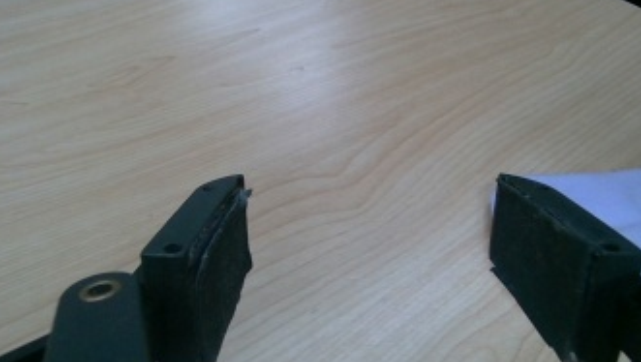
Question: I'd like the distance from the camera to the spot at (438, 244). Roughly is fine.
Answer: Maybe 212 millimeters.

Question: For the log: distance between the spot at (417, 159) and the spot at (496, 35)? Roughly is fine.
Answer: They're about 160 millimeters apart.

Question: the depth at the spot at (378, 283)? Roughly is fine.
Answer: The camera is 198 millimeters from the spot at (378, 283).

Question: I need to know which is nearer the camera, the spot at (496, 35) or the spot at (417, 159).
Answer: Looks like the spot at (417, 159).

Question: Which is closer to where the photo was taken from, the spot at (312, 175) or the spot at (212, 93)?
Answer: I'd say the spot at (312, 175).

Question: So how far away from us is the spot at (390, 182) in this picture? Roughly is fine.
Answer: The camera is 237 millimeters from the spot at (390, 182).

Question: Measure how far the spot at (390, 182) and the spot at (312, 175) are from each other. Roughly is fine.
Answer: ~44 millimeters

